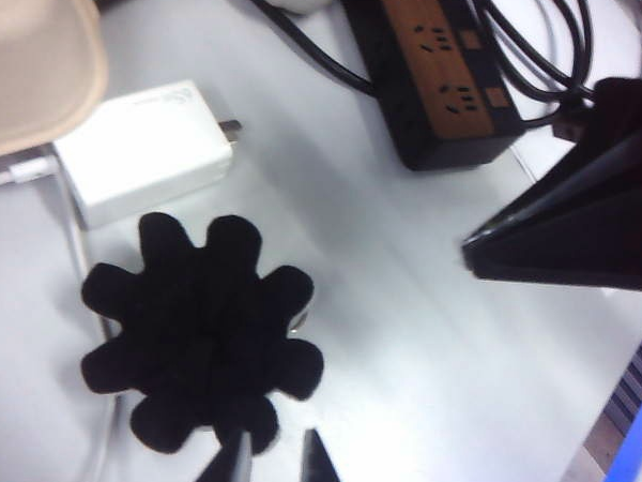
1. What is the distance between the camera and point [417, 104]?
269 mm.
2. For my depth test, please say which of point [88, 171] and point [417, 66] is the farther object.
Point [417, 66].
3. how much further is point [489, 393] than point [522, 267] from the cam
115 mm.
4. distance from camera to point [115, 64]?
249 mm.
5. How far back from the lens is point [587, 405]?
283 mm.
